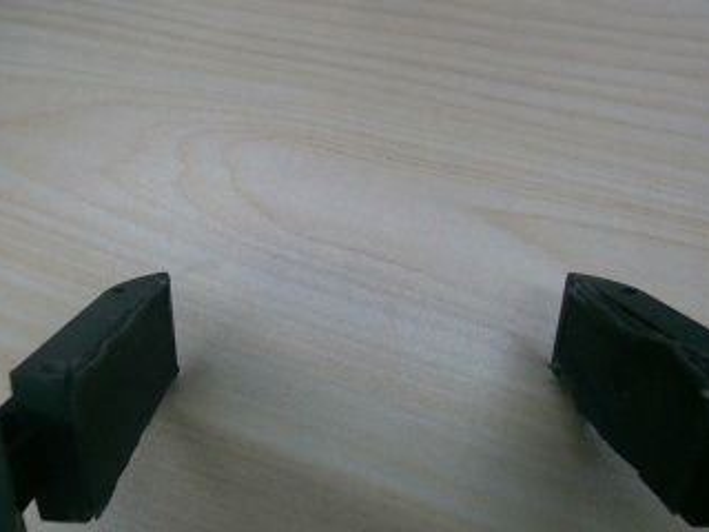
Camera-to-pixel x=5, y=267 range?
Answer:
113 mm.
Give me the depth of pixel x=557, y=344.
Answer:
95 mm.
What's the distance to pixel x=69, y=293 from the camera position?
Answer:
110 mm.
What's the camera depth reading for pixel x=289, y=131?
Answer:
138 mm.
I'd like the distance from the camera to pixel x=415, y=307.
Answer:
112 mm.
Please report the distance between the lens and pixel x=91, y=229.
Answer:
119 mm.
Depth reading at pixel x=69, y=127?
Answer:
137 mm.
